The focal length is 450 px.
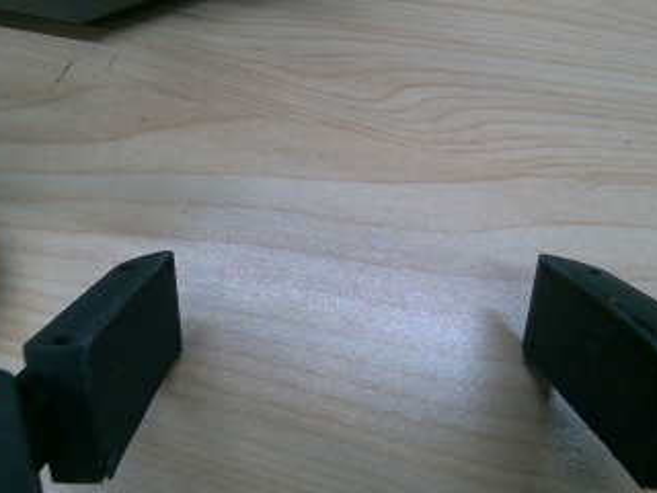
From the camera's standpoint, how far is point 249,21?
0.214 meters

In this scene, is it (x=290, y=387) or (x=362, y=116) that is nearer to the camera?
(x=290, y=387)

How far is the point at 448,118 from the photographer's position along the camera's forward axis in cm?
19.0

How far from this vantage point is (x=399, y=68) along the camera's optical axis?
200 millimetres

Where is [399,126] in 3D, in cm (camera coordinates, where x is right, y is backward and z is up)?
(2.9, -18.5, 4.9)

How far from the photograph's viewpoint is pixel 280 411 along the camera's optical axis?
0.127m

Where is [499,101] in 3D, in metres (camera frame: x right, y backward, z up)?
(0.074, -0.195, 0.063)

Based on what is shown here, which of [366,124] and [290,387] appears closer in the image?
[290,387]

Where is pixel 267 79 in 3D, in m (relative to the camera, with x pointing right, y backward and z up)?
(-0.027, -0.196, 0.074)

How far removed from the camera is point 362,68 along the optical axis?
0.203 metres

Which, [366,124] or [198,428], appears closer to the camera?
[198,428]

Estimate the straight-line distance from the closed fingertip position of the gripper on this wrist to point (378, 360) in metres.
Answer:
0.040

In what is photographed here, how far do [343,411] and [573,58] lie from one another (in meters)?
0.186

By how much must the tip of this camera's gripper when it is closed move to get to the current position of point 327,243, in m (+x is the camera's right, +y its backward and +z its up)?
(-0.005, -0.046, 0.008)

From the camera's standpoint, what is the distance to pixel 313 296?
5.86 inches

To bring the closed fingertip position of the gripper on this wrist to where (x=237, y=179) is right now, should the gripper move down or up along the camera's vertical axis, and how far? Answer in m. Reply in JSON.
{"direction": "up", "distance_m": 0.032}

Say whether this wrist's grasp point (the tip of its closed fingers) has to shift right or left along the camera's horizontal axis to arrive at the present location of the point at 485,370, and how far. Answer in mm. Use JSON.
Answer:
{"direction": "right", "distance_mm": 43}

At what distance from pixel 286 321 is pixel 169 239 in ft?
0.174

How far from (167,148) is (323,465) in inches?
5.16

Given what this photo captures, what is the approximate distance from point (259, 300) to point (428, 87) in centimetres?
11.9

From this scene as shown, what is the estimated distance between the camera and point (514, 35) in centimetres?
21.3

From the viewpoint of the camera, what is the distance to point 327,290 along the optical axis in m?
0.150

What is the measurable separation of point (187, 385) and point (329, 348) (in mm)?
44

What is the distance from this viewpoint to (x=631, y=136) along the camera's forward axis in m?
0.182

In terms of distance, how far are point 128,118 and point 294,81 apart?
2.90 inches
